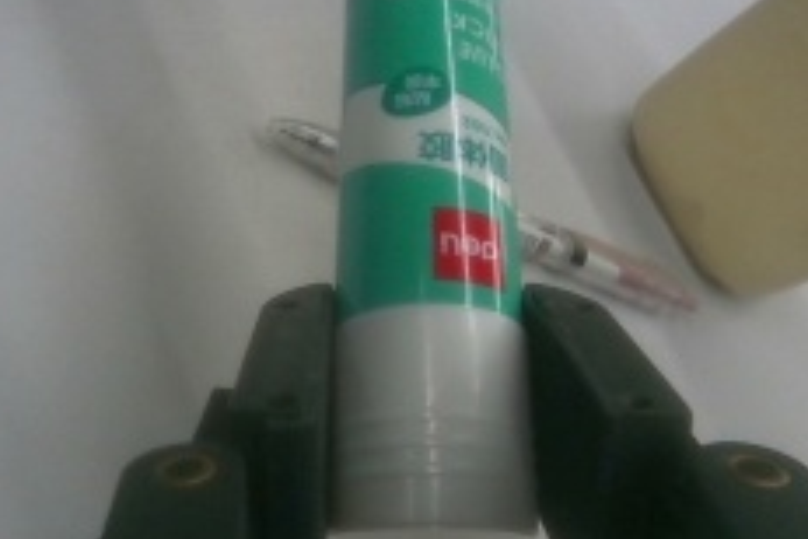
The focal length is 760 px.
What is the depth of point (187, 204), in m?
0.163
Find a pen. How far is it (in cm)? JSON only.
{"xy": [575, 253], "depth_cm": 21.4}
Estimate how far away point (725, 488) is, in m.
0.064
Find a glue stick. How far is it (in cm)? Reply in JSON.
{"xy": [435, 477], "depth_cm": 7.4}
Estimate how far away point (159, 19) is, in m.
0.180
